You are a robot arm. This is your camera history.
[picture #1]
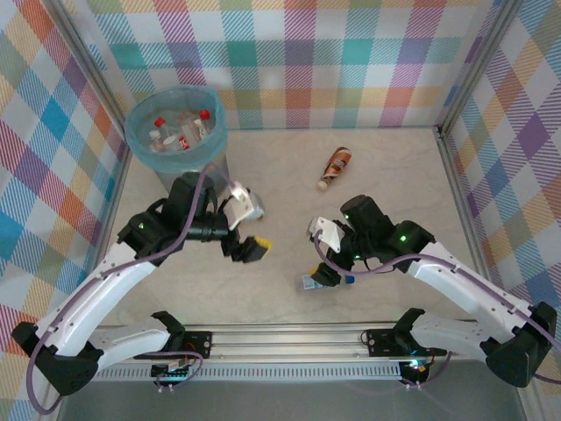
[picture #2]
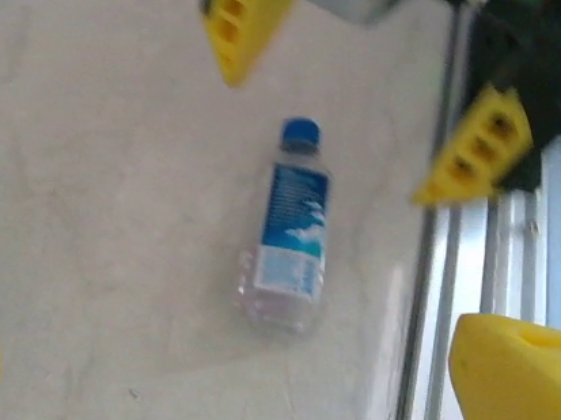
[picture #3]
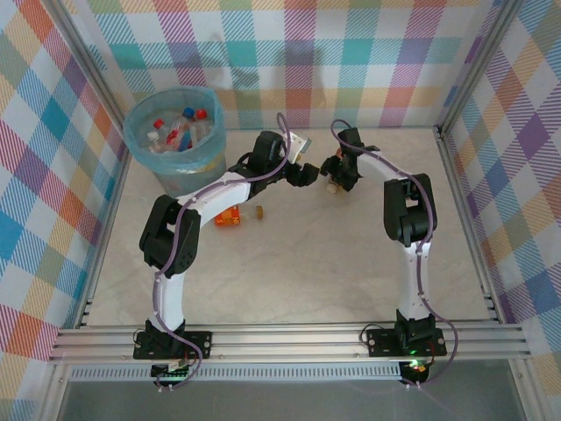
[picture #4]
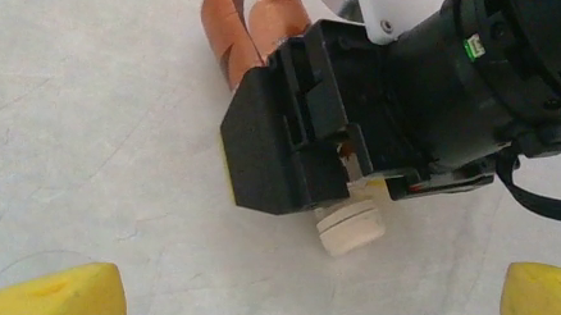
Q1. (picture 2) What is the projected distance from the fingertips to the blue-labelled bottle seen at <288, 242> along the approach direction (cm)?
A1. Approx. 21.5 centimeters.

